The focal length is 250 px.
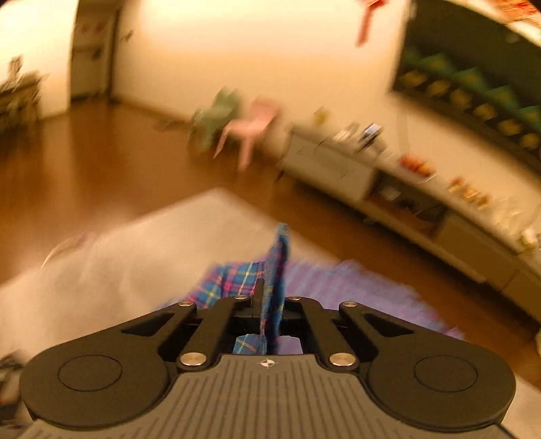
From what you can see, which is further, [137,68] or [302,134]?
[137,68]

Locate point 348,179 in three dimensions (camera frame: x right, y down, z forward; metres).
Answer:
(0.486, -0.312, 1.501)

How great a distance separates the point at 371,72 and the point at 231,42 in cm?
137.5

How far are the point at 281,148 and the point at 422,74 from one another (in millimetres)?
1331

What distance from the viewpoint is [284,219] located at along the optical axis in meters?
1.510

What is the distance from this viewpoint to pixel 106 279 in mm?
366

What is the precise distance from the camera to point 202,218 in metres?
0.567

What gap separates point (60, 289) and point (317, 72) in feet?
6.552

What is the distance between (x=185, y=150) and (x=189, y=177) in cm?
53.7

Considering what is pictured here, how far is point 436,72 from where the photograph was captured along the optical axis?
1.067 m

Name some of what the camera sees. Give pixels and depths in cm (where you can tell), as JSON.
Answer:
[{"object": "low TV cabinet", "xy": [389, 189], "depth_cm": 151.8}, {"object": "pink chair", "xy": [252, 125], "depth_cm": 207.5}, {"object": "plaid shirt", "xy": [279, 257]}, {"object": "wooden floor", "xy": [85, 169]}, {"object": "green chair", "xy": [216, 115], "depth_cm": 211.1}, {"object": "dark wall hanging", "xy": [473, 74]}]

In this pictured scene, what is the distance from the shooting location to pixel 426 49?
40.62 inches

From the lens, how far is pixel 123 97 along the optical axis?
10.866 feet

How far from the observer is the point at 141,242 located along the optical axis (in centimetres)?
46.2

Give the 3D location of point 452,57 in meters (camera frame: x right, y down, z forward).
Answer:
(1.096, -1.040, 0.944)

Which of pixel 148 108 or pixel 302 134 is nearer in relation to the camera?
pixel 302 134

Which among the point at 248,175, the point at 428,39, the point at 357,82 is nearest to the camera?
the point at 428,39

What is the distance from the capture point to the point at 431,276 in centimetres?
131.8
